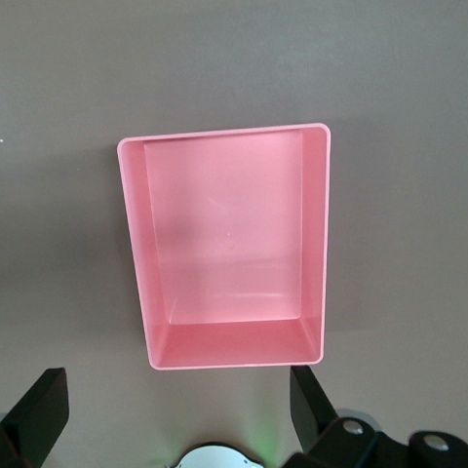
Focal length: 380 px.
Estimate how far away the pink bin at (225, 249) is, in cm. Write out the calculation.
True size ≈ 32.6 cm
Opposite edges: (223, 132), (241, 365)
Size in the image = √((241 - 223)² + (365 - 132)²) = 234 px
Distance = focal length × true size / size in the image = 380 × 32.6 / 234 = 52.9 cm
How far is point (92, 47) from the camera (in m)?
0.48
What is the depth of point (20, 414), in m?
0.12
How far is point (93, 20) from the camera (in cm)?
47.4
